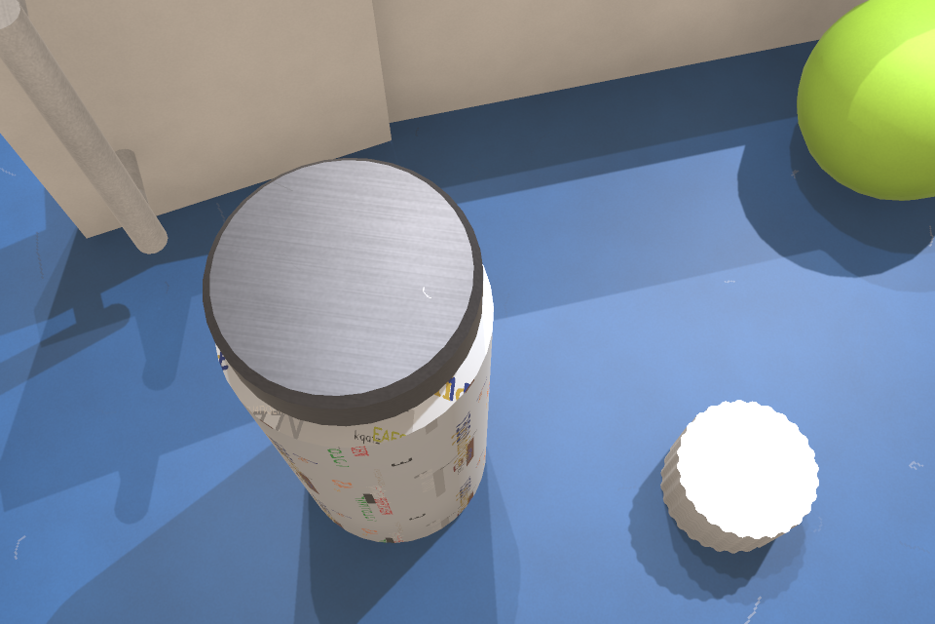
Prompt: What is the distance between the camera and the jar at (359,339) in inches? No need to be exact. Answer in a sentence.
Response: The distance from the camera to the jar at (359,339) is 7 inches.

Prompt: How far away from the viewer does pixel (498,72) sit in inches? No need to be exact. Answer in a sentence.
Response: Looking through the camera, pixel (498,72) is about 14 inches away.

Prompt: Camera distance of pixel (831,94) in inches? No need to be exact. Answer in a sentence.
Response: The camera is separated from pixel (831,94) by 12 inches.

